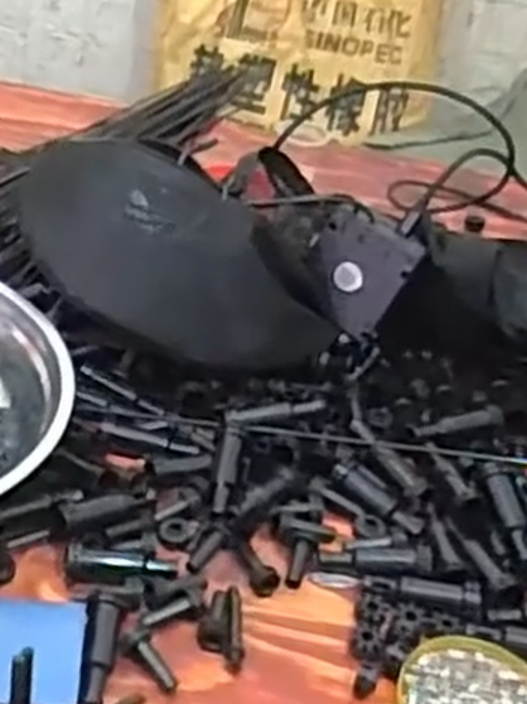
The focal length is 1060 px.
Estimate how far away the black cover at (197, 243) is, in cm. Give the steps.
Edge pixels: (33, 161), (311, 360)
Actual size: about 23.8 cm
Size in the image = sqrt((311 - 33)^2 + (360 - 161)^2) = 342 px
Distance = focal length * actual size / size in the image = 1060 * 23.8 / 342 = 73.8 cm
